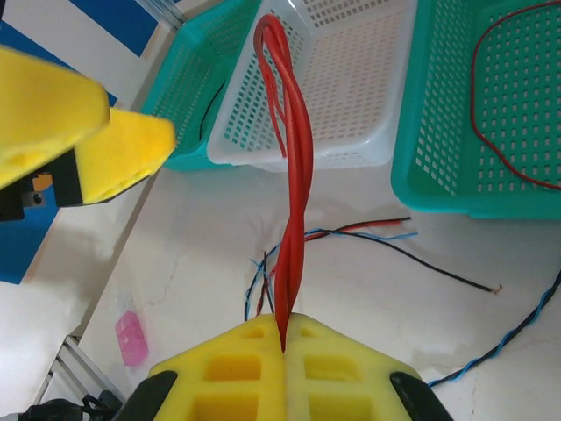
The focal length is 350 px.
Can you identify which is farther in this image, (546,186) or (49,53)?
(49,53)

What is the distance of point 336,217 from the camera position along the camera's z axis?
1.424 feet

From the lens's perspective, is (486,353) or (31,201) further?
(486,353)

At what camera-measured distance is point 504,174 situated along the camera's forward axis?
335 millimetres

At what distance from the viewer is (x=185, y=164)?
0.593 m

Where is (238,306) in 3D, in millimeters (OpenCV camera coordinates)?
(-54, 131, 471)

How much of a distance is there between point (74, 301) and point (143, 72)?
0.517 meters

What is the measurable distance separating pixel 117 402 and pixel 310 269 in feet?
1.253

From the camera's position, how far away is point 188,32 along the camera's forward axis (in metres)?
0.735

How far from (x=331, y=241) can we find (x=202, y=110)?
0.469 m

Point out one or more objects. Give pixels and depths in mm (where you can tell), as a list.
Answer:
- red cable [299,159]
- white basket [351,149]: 333 mm
- twisted blue-black cable [511,335]

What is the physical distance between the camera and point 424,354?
0.316m

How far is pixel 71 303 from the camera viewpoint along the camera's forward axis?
0.710 meters

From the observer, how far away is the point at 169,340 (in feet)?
1.720

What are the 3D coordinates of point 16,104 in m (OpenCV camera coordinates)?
(-0.074, -0.030, 0.096)

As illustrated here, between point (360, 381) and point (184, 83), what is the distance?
30.38 inches

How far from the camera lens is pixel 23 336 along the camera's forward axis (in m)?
0.652

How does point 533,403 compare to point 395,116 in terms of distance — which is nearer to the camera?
point 533,403
